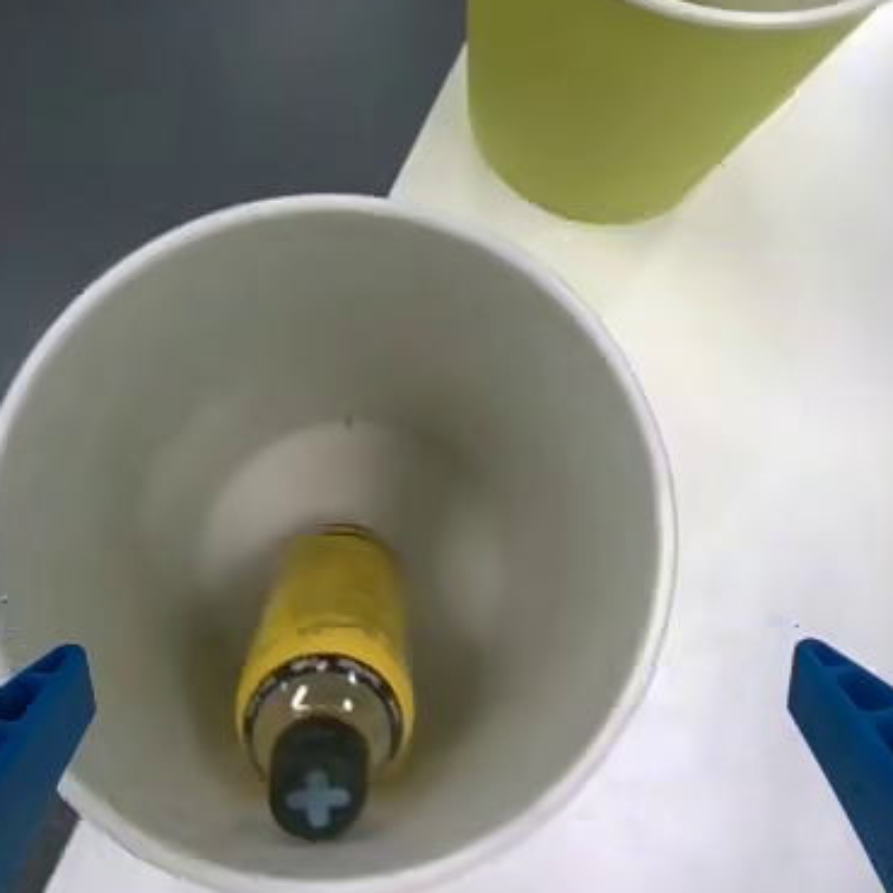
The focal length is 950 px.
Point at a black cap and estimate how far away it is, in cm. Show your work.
Pixel: (317, 778)
Edge pixels: (318, 718), (318, 841)
Apparent size = 841 - 718 = 123 px
True size ≈ 3.4 cm
Depth = focal length × true size / apparent size = 950 × 3.4 / 123 = 26.3 cm
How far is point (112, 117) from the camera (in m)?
1.350
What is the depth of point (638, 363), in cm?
54.1
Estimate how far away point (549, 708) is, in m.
0.326
